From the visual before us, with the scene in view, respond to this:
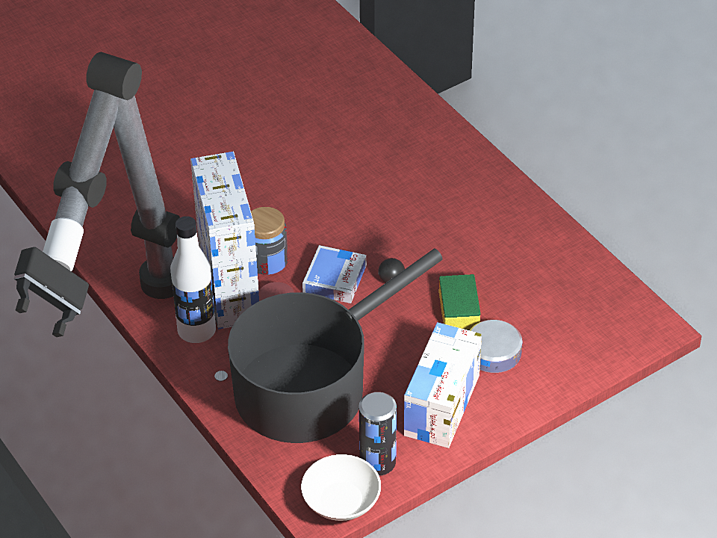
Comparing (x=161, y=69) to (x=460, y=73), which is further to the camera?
(x=460, y=73)

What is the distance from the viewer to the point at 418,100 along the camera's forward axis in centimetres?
334.7

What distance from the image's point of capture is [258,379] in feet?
9.518

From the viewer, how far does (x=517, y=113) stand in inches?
178.67

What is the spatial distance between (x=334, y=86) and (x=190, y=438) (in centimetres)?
87.6

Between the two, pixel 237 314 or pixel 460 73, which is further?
pixel 460 73

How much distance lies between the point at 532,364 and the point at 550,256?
0.763ft

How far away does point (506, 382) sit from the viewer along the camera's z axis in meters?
2.897

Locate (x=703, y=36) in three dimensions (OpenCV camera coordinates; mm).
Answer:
(852, -575, 4730)

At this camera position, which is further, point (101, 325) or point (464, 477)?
point (101, 325)

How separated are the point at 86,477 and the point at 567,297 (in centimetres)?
122.6

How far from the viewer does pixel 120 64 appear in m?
2.641

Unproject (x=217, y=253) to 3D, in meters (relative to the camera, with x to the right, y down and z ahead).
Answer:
(-0.210, -0.023, 2.858)

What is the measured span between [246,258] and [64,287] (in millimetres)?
300

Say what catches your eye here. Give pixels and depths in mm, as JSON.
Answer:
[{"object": "jar", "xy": [269, 240], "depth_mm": 3000}, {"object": "can", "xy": [498, 345], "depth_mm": 2902}]

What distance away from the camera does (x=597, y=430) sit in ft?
12.696

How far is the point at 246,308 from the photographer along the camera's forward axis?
295.7cm

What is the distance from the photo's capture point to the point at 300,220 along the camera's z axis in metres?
3.142
